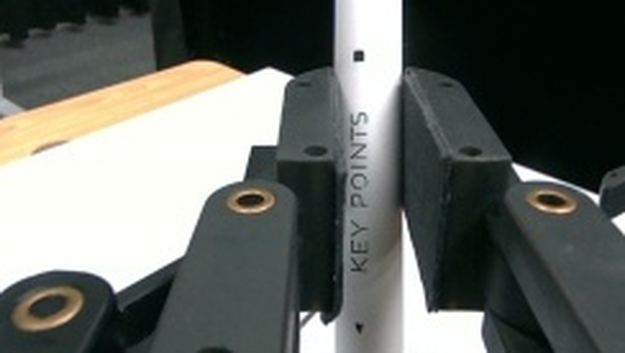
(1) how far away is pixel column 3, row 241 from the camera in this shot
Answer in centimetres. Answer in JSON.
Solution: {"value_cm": 34.2}
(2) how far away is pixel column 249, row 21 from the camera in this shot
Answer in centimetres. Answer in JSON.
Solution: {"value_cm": 128.3}
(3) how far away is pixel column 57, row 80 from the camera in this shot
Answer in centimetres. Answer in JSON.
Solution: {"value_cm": 204.1}
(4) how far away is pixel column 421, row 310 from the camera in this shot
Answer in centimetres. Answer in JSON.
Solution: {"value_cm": 33.7}
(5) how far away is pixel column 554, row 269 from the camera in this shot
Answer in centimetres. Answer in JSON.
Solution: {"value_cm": 6.3}
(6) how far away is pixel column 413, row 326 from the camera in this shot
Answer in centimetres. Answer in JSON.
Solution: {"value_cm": 32.5}
